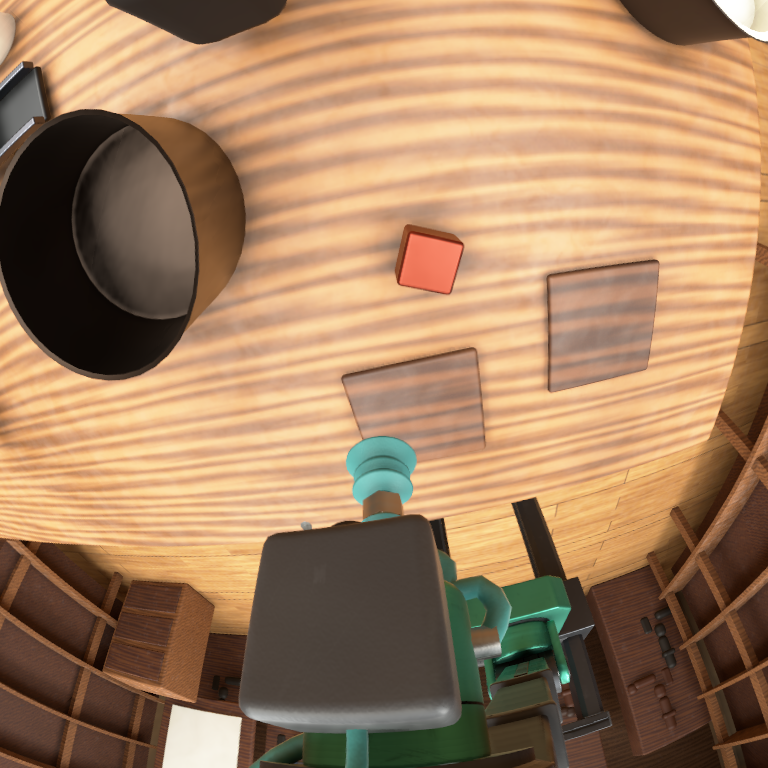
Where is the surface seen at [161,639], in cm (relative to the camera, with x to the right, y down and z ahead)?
(-167.8, 192.6, 208.6)

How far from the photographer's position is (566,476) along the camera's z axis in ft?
2.089

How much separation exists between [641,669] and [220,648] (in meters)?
4.008

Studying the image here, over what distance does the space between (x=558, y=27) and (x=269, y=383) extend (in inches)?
22.80

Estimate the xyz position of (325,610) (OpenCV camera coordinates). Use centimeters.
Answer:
(-0.9, 3.4, 5.1)

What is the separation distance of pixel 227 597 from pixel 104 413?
2875 millimetres

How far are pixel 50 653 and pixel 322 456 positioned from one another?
3199 mm

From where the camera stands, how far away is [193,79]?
28.4cm

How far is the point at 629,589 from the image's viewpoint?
2685 millimetres

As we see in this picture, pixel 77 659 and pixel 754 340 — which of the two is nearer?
pixel 754 340

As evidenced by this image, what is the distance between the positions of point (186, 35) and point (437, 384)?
479mm

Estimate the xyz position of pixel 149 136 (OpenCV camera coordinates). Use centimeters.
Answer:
(-17.7, -18.7, 20.8)

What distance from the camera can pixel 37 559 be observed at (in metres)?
1.707

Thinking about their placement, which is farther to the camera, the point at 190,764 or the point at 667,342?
the point at 190,764

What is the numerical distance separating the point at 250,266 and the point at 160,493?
1.627ft

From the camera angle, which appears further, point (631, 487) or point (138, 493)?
point (631, 487)

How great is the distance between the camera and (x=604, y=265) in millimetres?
421

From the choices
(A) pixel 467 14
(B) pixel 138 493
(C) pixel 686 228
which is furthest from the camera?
(B) pixel 138 493

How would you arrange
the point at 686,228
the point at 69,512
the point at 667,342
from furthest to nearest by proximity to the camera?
the point at 69,512, the point at 667,342, the point at 686,228

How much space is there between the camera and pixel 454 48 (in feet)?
0.931

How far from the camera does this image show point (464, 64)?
29.4 cm

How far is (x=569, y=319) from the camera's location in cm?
45.1

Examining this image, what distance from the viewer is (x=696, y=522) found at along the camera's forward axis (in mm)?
2487
